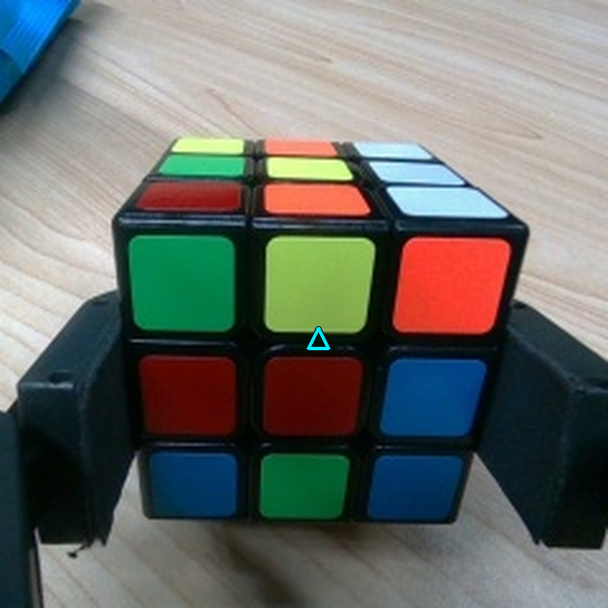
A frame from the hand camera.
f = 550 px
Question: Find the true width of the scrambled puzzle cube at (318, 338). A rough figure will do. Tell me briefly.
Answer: 6 cm, roughly.

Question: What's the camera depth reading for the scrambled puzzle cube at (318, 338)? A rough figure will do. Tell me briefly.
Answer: Estimated at 8 cm.

